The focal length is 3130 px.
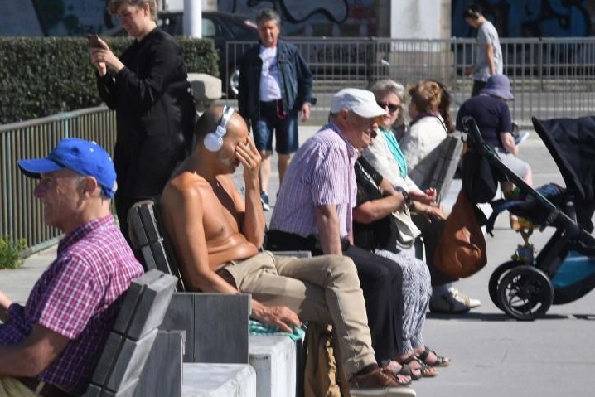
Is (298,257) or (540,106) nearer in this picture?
(298,257)

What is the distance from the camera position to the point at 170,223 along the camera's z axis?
499 inches

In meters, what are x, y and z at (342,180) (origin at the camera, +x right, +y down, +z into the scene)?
(0.21, -0.09, 14.75)

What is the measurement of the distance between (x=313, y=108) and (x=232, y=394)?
3447 centimetres

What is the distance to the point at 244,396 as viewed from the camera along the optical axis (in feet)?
38.6

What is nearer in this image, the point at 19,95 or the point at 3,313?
the point at 3,313

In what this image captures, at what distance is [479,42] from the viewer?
38037 mm

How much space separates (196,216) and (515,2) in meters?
65.5

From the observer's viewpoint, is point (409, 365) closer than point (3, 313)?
No

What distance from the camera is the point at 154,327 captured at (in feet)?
31.4

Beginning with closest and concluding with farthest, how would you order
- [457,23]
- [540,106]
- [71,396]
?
1. [71,396]
2. [540,106]
3. [457,23]

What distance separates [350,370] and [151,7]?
3621 millimetres

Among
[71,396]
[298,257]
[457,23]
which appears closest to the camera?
[71,396]

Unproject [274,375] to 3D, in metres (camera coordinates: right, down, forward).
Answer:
(-0.09, 0.70, 12.37)

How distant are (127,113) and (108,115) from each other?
1049cm

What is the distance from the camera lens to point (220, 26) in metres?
56.5

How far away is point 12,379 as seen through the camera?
367 inches

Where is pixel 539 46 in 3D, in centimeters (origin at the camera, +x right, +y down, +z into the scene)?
(360, -226, 4670)

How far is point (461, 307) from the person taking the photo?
19.9 metres

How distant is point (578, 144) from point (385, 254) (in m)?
3.20

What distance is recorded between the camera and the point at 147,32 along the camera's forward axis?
16.2 meters

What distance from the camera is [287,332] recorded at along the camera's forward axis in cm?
1305

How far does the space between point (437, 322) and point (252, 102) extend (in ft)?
30.5
